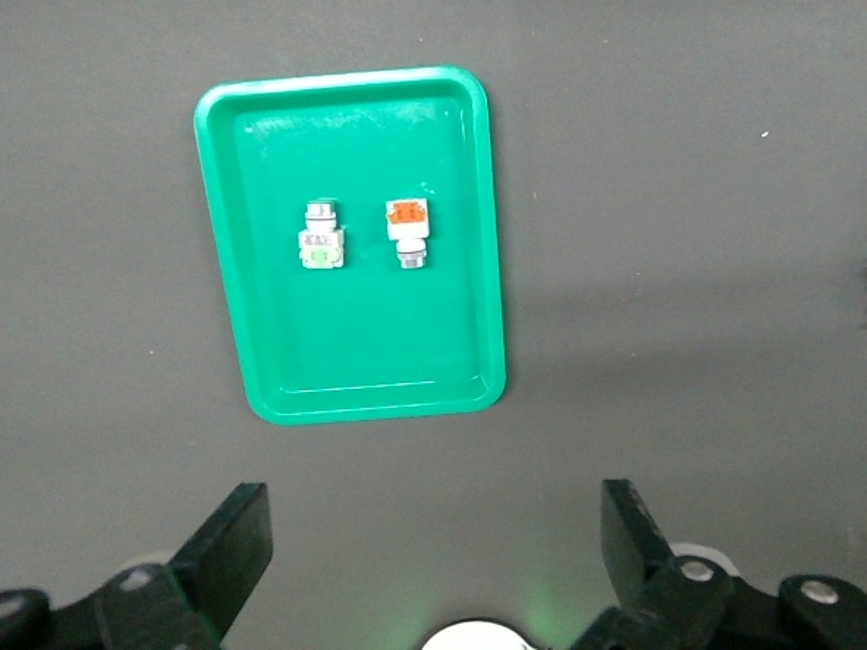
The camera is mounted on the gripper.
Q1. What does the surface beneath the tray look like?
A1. It is a plain, flat grey surface with a few tiny light specks.

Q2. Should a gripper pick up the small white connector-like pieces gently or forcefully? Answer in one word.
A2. Gently

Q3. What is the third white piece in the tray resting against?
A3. There is no third white piece, as the tray holds only two.

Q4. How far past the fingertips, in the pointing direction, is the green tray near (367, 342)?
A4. 42.7 cm

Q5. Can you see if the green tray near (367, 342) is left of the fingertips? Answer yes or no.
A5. yes

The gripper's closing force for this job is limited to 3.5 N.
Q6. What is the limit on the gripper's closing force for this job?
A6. The closing force is limited to 3.5 N.

